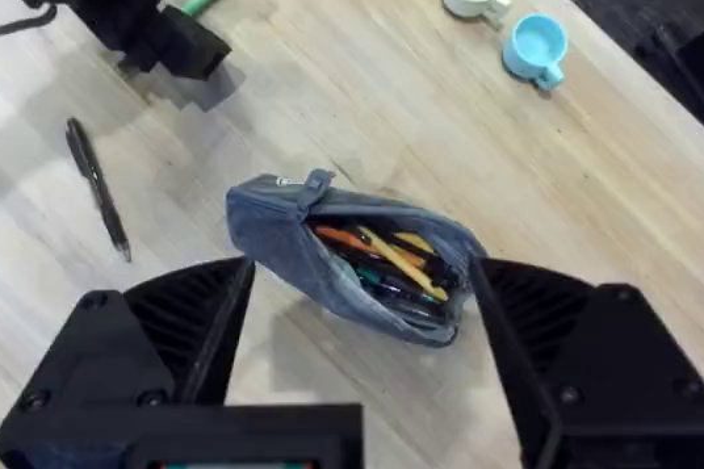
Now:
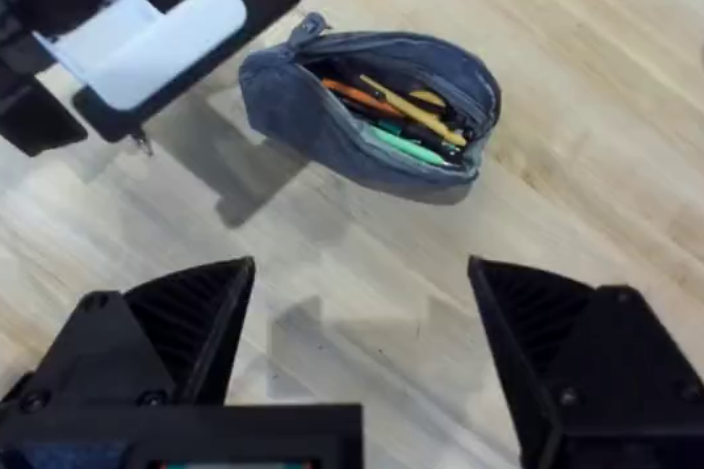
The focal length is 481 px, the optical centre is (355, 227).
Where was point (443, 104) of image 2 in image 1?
[429, 249]
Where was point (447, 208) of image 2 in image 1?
[421, 352]
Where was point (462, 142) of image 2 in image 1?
[443, 296]
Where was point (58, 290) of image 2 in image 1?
[13, 391]
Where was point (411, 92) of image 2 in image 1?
[399, 233]
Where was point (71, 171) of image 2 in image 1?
[46, 267]
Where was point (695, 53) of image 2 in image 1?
[702, 218]
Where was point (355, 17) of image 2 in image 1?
[356, 141]
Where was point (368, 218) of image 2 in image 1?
[339, 354]
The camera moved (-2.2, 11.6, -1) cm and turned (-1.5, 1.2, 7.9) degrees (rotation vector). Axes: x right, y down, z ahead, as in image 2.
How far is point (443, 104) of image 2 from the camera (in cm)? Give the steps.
In image 1: (429, 249)
Lens distortion: small
Corrected for the turn = (429, 249) rotated by (1.5, -1.2, -7.9) degrees = (420, 227)
Parallax in y = 227 − 104 = 123 px
Pixels from centre = 227 − 227 = 0 px
Depth = (focal length × move down − pixels from centre × move ahead) ÷ parallax = (481 × 11.6 − 0 × (-1)) ÷ 123 = (5579.6 − 0) ÷ 123 = 5579.6 ÷ 123 = 45.4 cm
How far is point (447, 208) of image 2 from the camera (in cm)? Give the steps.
In image 1: (421, 352)
Lens distortion: small
Corrected for the turn = (421, 352) rotated by (1.5, -1.2, -7.9) degrees = (426, 329)
Parallax in y = 329 − 208 = 121 px
Pixels from centre = 329 − 227 = 102 px
Depth = (focal length × move down − pixels from centre × move ahead) ÷ parallax = (481 × 11.6 − 102 × (-1)) ÷ 121 = (5579.6 − (-102)) ÷ 121 = 5681.6 ÷ 121 = 47.0 cm
